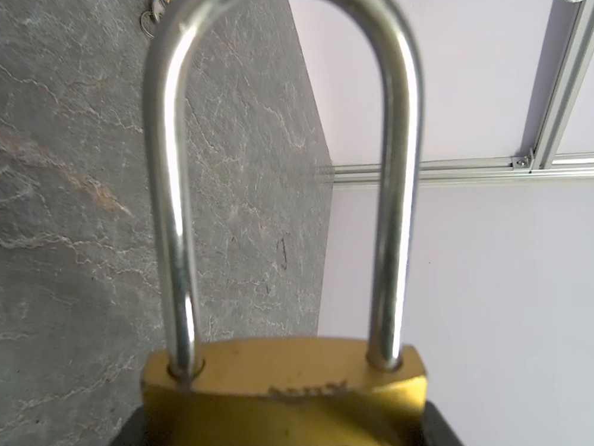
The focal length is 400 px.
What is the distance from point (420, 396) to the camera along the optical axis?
78mm

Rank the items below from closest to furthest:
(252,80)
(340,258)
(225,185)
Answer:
(225,185) → (252,80) → (340,258)

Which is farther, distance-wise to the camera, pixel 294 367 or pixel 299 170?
pixel 299 170

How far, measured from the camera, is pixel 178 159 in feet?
0.218

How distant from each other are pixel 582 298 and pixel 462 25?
1.482ft

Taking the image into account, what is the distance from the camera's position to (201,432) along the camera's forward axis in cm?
7.2

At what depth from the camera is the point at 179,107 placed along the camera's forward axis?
2.50 inches

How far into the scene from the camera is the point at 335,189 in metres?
0.861

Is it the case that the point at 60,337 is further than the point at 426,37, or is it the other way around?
the point at 426,37

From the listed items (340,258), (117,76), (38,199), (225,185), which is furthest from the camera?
(340,258)

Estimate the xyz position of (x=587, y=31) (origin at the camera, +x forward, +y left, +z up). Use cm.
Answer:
(54.1, -38.1, 23.8)

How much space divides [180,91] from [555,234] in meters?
0.829

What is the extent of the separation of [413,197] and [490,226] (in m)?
0.780

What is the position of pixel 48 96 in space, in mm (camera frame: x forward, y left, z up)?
(180, 118, 56)

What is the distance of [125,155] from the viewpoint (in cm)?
23.2

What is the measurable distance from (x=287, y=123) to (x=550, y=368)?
535 mm

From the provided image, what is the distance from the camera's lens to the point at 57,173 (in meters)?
0.186

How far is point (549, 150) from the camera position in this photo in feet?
2.389

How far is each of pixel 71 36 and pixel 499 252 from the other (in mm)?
745

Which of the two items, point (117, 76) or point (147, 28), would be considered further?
point (147, 28)

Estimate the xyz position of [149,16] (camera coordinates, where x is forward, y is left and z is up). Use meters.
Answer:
(0.251, 0.097, 0.127)

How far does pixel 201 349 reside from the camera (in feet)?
0.266

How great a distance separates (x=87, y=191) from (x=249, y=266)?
223 mm
